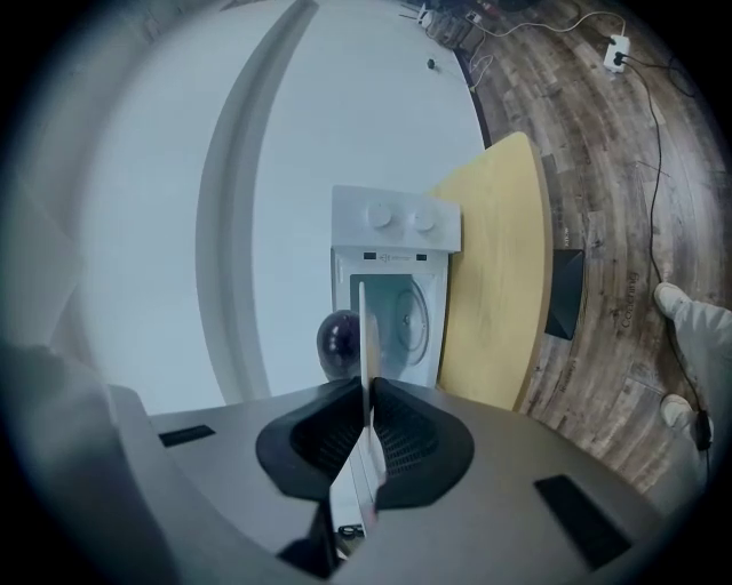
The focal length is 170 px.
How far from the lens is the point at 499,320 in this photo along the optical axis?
0.25 meters

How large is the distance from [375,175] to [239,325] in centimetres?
89.7

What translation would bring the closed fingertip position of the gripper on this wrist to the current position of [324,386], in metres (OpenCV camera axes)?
(-0.019, 0.002, -0.015)

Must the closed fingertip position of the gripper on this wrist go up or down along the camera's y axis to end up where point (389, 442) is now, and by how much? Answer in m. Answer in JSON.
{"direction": "down", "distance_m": 0.034}

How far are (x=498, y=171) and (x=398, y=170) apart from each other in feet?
2.03

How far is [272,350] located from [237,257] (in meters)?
0.43

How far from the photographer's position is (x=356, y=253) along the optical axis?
0.972ft

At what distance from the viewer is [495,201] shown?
0.23 m

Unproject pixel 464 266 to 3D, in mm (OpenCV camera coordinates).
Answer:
(194, -50, 321)

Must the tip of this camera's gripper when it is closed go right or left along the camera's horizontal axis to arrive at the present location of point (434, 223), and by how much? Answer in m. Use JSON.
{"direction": "right", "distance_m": 0.119}

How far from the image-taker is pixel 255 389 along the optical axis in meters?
0.70

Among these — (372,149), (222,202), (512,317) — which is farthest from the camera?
(372,149)

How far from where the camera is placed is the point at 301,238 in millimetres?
665

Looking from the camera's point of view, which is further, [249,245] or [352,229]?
[249,245]

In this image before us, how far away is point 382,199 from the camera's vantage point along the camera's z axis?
25.9 centimetres

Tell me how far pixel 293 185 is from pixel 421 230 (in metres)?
0.63

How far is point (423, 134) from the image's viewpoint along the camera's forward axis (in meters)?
0.70

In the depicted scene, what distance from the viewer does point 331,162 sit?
2.098ft

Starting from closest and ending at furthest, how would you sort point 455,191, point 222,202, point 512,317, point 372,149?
point 512,317, point 455,191, point 222,202, point 372,149

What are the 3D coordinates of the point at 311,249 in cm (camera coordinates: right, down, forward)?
(-23.3, -17.2, 68.1)

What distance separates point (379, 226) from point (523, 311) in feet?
0.83

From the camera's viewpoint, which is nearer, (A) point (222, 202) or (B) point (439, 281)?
(B) point (439, 281)

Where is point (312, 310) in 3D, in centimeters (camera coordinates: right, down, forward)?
(-23.7, 8.0, 71.6)

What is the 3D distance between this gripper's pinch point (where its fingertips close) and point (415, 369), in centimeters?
38.5

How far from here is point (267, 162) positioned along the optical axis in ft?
1.90

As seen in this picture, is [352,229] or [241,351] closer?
[352,229]
